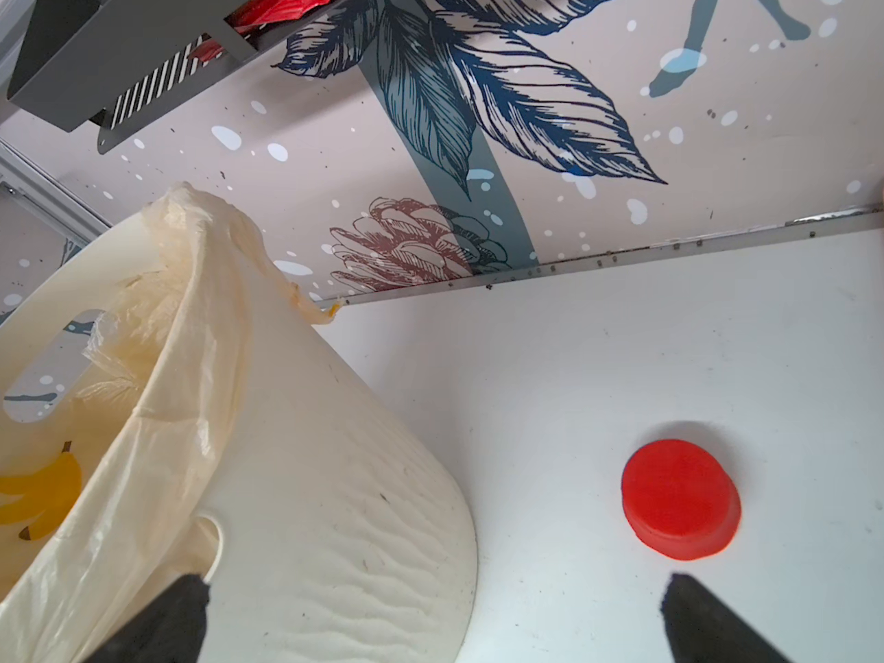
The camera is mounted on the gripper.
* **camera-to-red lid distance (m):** 0.301
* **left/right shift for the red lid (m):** right 0.162
